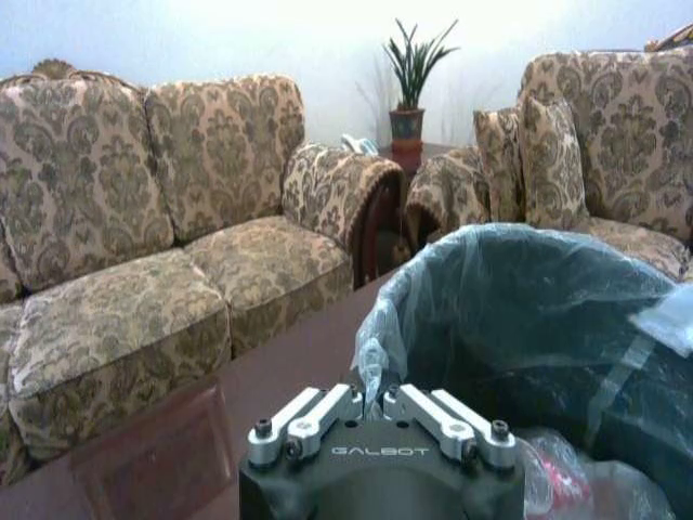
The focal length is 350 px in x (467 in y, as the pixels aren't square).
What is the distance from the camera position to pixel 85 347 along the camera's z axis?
0.993m

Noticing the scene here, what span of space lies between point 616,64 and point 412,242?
40.13 inches

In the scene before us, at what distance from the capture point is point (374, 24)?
2.486m

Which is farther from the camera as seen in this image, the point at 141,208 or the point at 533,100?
the point at 141,208

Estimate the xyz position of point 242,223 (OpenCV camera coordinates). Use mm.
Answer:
(-542, -141, 1745)

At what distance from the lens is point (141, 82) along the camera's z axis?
1.722 meters

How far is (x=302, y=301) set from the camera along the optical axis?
1333 millimetres

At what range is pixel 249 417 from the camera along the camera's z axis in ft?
2.296

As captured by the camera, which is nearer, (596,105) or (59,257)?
(59,257)

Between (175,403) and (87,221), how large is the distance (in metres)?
1.007

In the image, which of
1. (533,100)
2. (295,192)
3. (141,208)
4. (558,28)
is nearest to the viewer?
(533,100)

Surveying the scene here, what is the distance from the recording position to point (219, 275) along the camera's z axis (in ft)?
4.402

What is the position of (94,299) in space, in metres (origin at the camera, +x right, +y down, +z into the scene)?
(-0.882, 0.099, 1.202)

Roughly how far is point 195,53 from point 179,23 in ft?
0.398

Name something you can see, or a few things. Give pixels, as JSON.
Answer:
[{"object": "liner", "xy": [455, 294]}]

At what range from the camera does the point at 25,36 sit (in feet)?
4.757

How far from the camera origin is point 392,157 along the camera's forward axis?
8.052 ft

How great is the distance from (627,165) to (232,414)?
1.660 m
